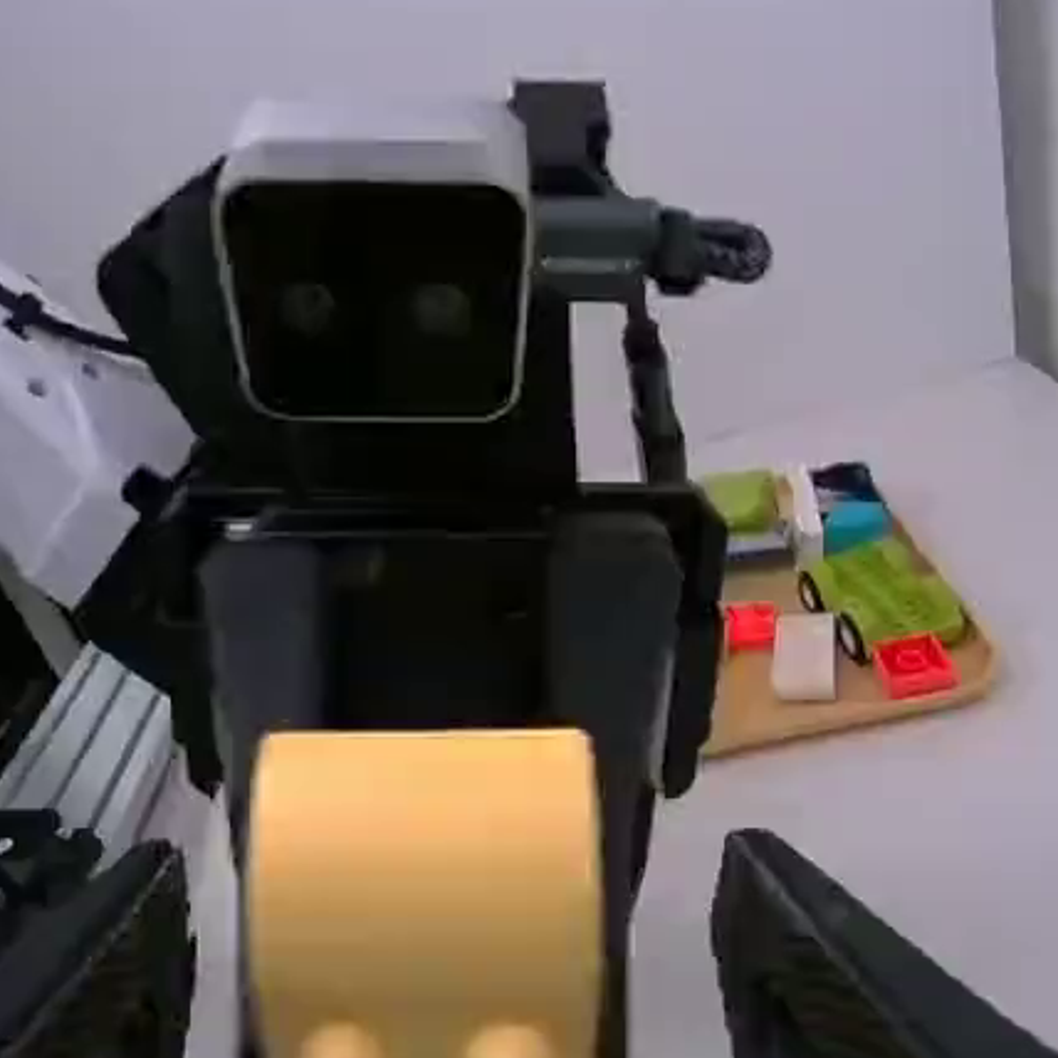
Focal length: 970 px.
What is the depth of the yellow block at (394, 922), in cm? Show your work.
True size ≈ 3.1 cm
Opposite edges: (248, 922), (599, 922)
Apparent size = 599 - 248 = 351 px
Depth = focal length · true size / apparent size = 970 · 3.1 / 351 = 8.6 cm
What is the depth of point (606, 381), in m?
0.818
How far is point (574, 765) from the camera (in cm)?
9.2
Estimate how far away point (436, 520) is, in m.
0.166
